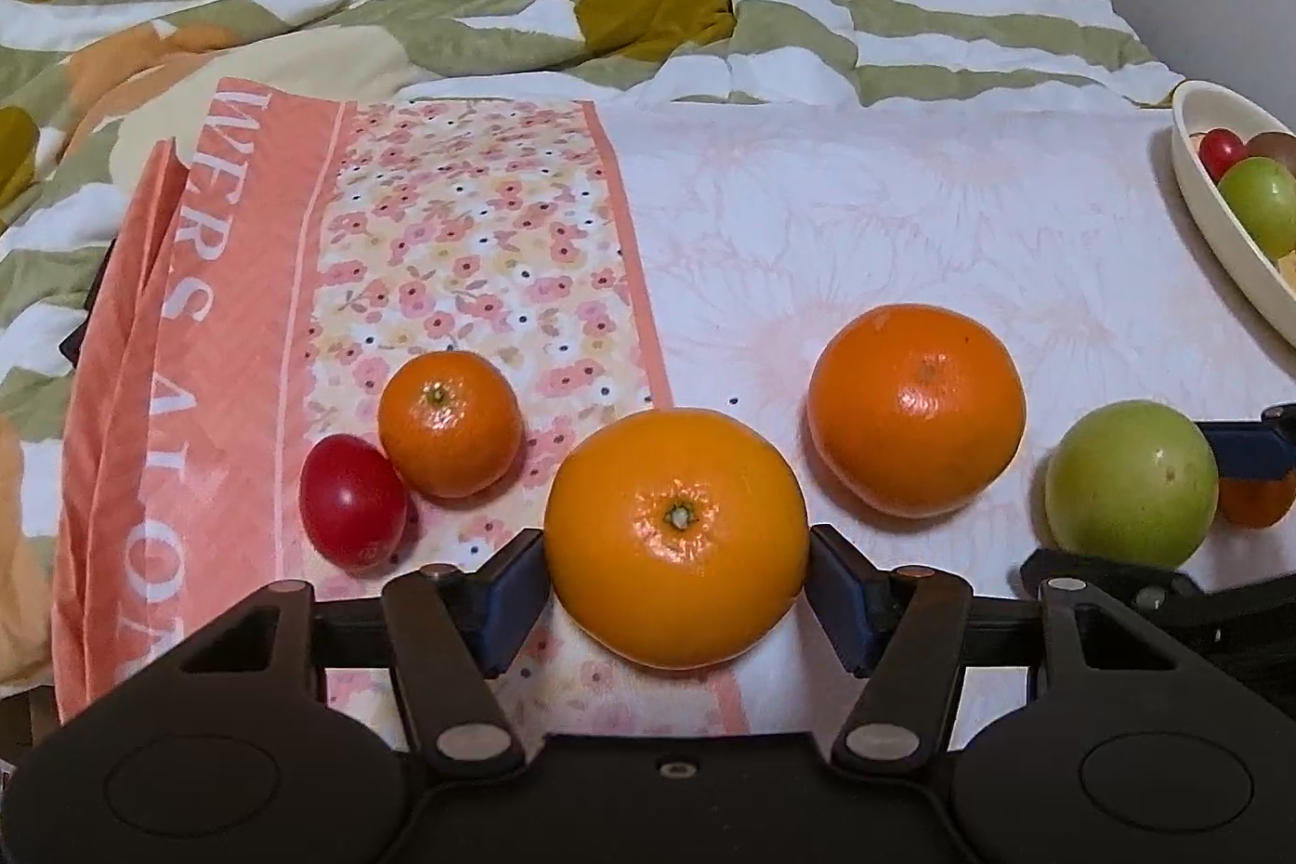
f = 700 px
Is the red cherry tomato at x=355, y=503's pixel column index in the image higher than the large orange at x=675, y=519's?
No.
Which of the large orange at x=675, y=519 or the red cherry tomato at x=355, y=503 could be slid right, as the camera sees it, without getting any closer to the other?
The large orange.
